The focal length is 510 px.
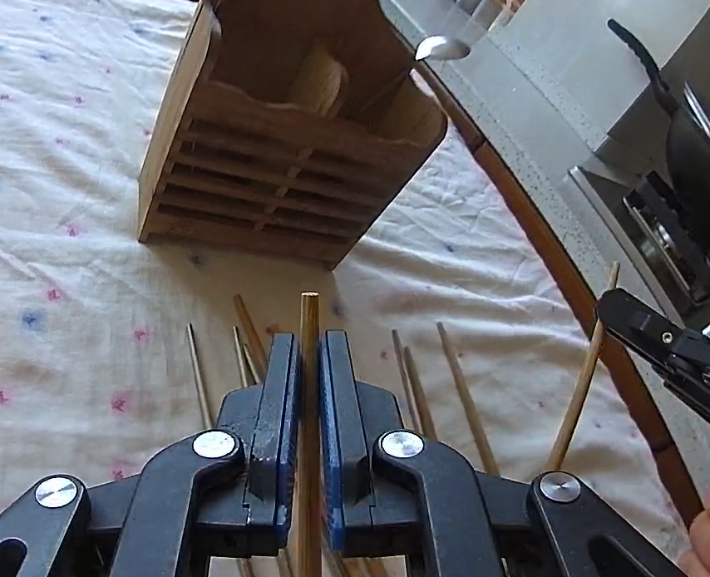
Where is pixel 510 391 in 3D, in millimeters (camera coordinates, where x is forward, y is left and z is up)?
(393, -125, -84)

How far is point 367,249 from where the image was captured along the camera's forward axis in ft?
1.298

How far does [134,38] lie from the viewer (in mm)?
396

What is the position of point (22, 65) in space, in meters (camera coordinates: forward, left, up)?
(0.302, 0.251, 0.163)

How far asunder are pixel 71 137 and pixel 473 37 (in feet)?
2.715

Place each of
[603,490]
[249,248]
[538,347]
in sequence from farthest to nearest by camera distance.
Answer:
[538,347] > [603,490] > [249,248]

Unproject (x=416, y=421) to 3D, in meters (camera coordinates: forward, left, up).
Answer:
(0.321, -0.040, -0.086)

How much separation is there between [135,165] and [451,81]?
1.648 ft

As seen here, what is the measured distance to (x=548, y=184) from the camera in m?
0.572

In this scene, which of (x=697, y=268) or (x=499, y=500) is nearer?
(x=499, y=500)

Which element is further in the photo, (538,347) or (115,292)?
(538,347)

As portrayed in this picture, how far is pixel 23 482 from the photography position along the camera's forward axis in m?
0.175

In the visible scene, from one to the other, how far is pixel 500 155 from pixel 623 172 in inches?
15.74

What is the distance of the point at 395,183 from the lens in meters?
0.307

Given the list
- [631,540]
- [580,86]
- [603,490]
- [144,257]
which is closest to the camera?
[631,540]

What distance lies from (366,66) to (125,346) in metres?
0.215

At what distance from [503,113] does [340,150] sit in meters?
0.468

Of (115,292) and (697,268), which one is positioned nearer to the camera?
(115,292)

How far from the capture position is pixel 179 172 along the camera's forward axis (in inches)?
9.98

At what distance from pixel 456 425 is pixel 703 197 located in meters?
0.541

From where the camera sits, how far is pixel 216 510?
7.0 cm

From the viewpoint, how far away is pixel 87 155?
297mm

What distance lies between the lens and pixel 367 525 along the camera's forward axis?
0.069 meters
